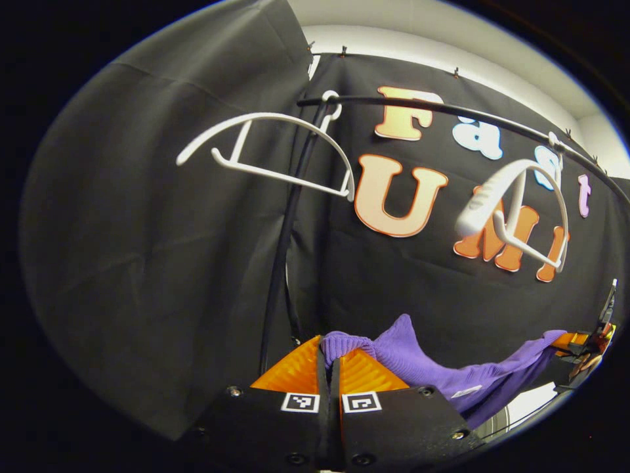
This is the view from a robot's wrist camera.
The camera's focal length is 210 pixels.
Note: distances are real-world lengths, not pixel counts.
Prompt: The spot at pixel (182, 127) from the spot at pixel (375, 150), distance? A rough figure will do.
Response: Approximately 613 mm

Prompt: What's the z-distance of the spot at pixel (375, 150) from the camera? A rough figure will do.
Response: Approximately 667 mm

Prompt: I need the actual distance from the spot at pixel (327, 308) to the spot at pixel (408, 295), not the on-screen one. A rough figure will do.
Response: Approximately 371 mm

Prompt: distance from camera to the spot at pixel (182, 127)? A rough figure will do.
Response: Approximately 289 mm

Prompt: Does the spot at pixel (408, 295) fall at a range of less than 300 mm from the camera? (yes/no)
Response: No

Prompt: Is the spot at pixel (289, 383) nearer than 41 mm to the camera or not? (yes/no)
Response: No

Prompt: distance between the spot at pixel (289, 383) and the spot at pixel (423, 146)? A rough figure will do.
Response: Approximately 792 mm

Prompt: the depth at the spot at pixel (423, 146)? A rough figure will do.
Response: Approximately 606 mm

